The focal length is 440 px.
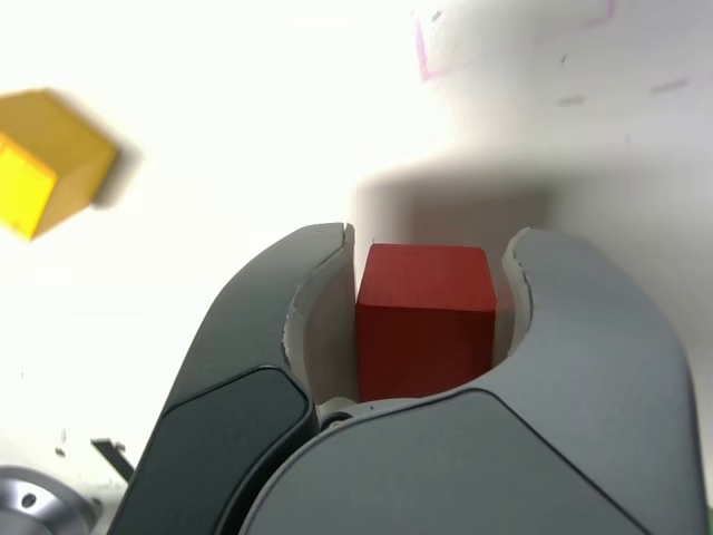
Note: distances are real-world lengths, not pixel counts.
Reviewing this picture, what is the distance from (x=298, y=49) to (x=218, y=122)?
4.6 centimetres

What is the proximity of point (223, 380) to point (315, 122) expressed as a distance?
5.18 inches

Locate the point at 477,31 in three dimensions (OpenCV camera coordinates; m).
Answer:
(0.044, -0.083, 0.152)

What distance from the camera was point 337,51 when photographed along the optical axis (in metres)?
0.163

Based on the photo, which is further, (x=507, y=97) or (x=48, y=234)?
(x=48, y=234)

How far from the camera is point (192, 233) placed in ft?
0.713

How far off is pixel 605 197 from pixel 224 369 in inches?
6.50

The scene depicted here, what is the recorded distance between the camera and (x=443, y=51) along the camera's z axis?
0.515ft

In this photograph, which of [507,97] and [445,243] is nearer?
[507,97]

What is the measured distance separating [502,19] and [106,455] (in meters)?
0.391

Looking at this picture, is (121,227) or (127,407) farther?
(127,407)

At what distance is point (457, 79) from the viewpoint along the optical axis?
16.1 centimetres

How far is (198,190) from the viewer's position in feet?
0.668

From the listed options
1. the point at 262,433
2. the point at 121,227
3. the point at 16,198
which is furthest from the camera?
the point at 121,227

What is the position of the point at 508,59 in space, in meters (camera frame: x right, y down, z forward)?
(0.056, -0.075, 0.155)

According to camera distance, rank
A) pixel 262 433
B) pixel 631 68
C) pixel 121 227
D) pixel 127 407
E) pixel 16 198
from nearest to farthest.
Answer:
pixel 262 433 < pixel 631 68 < pixel 16 198 < pixel 121 227 < pixel 127 407

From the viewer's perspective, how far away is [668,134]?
15.8 cm

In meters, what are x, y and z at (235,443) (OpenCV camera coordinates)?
(-0.017, 0.025, 0.063)

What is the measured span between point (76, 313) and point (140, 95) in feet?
0.492

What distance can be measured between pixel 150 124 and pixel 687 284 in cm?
24.5

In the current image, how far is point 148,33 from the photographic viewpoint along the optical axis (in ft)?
0.561

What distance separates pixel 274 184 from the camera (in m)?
0.196

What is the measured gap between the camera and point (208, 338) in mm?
82
